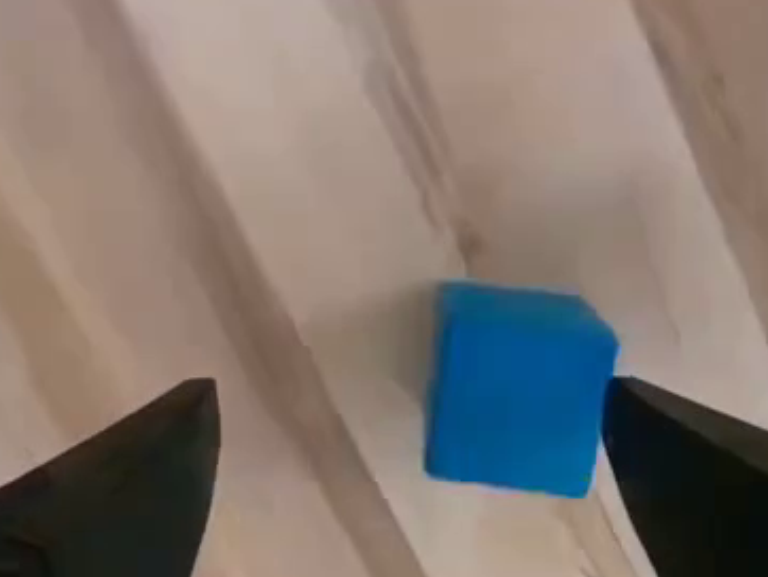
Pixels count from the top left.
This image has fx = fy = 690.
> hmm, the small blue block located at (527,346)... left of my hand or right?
right
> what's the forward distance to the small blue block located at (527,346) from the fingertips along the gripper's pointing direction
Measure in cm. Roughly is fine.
1
